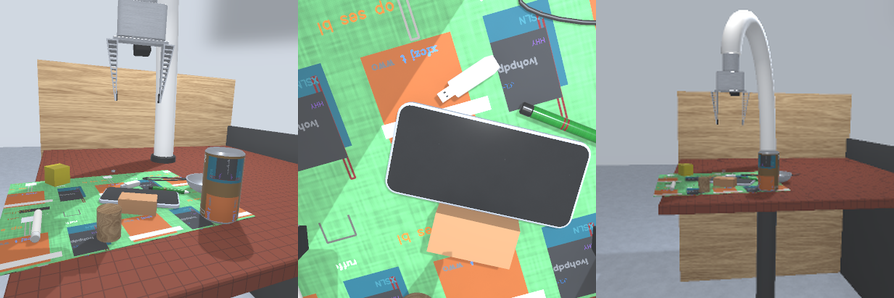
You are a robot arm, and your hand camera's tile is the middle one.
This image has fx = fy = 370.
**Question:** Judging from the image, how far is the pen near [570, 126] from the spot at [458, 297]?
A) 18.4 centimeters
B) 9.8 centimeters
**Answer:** A

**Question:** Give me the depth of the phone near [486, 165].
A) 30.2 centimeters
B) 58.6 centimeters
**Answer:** A

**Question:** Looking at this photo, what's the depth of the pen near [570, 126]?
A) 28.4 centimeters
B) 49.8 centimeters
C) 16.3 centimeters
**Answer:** A

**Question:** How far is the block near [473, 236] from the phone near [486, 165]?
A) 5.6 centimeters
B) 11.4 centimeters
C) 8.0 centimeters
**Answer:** A

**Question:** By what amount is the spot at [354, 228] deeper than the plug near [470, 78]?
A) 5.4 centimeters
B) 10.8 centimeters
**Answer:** A

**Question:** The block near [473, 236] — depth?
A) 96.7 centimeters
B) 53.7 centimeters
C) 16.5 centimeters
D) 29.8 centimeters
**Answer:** D

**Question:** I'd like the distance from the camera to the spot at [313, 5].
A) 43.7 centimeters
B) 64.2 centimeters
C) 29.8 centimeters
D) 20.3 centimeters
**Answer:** C

